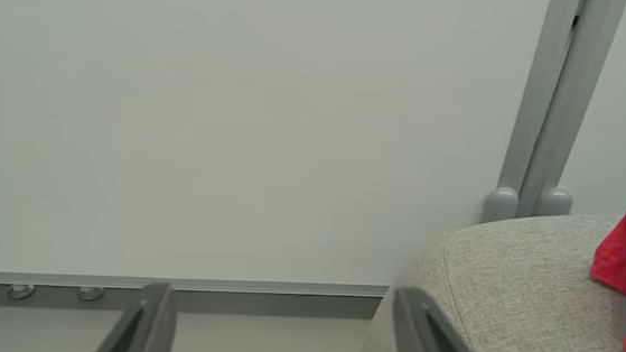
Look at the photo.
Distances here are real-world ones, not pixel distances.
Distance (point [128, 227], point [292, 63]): 29.6cm
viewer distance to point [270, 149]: 65.3cm
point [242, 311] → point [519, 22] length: 51.1cm
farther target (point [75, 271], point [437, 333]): point [75, 271]
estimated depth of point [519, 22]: 60.7cm
